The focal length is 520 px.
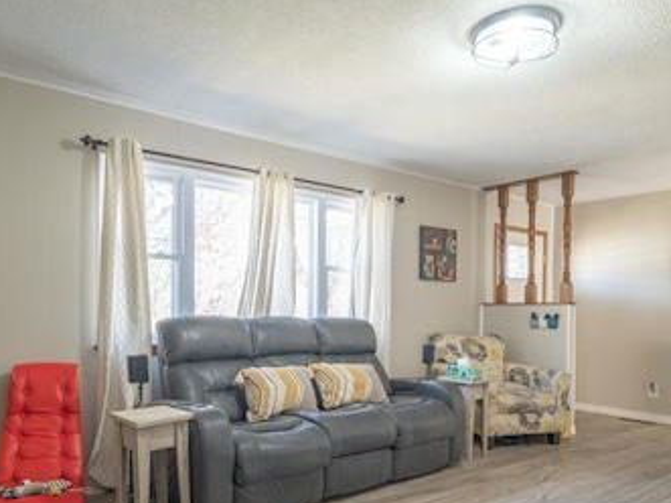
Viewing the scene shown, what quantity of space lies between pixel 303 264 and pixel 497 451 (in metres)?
2.27

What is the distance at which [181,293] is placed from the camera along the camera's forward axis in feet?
12.1

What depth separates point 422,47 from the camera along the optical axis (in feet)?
9.63

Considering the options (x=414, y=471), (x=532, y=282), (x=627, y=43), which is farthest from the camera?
(x=532, y=282)

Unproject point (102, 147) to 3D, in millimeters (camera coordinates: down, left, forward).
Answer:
(-650, 1507, 3303)

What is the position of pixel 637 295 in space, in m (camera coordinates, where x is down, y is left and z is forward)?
(0.54, -3.30, 6.14)

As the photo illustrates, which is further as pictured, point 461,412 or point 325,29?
point 461,412

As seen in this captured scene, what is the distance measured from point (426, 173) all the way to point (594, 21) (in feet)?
9.13

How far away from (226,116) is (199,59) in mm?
851

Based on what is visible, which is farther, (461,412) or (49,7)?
(461,412)

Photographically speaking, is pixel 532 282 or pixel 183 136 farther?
pixel 532 282

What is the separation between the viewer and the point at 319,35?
2777 mm

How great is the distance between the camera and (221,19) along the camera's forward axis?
2597 mm

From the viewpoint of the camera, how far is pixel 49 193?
314cm

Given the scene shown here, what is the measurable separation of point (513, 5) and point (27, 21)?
89.4 inches

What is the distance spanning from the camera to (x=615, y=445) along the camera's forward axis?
469 cm

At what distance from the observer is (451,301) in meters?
5.64

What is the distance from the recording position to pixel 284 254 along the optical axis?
13.5ft

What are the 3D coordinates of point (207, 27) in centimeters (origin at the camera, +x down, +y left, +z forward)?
(-108, 65, 266)

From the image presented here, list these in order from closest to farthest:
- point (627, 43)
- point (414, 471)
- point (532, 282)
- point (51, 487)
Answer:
point (51, 487), point (627, 43), point (414, 471), point (532, 282)

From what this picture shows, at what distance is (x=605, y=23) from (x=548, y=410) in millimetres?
3139

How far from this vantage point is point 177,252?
372cm

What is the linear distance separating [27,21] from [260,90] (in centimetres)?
134
